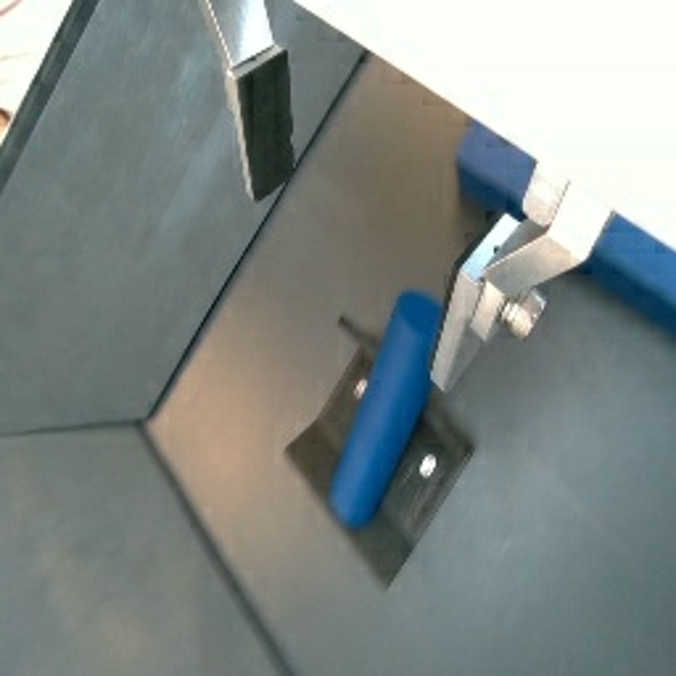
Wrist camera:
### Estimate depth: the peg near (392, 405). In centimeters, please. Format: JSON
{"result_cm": 27.0}

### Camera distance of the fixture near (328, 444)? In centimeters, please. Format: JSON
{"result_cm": 37.4}

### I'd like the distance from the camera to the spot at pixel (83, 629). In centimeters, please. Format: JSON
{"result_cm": 35.4}

